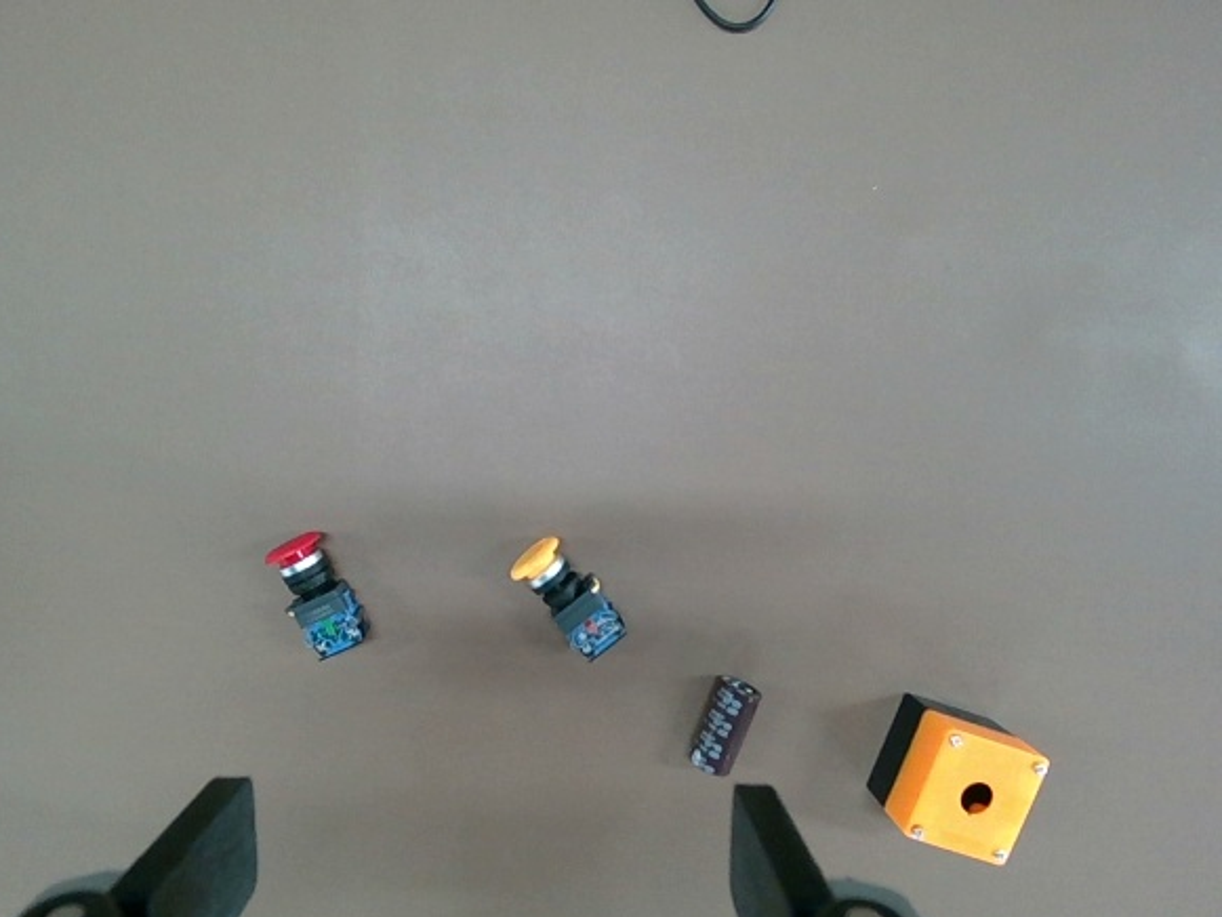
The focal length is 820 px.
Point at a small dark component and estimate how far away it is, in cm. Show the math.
Pixel: (728, 714)
Edges: (707, 770), (741, 679)
Size in pixels = √((741 - 707)² + (770 - 679)²) = 97 px
True size ≈ 6.5 cm
Depth = focal length × true size / size in pixels = 820 × 6.5 / 97 = 54.9 cm
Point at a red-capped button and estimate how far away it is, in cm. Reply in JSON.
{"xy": [299, 547], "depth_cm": 51.5}
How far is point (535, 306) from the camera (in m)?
0.523
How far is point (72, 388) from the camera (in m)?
0.524
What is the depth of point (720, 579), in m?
0.552
